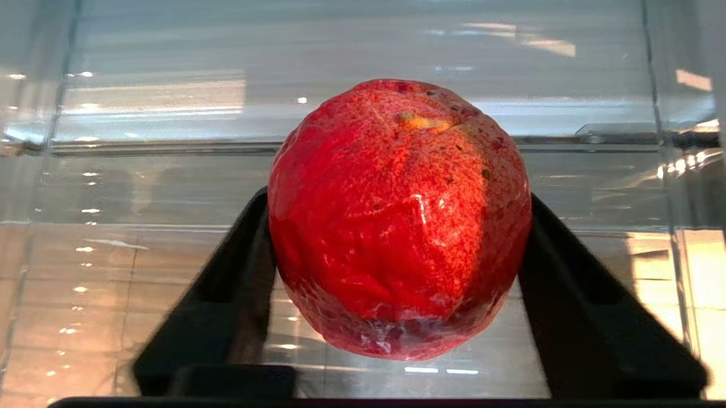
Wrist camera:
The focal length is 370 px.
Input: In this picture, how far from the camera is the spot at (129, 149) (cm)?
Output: 27.1 cm
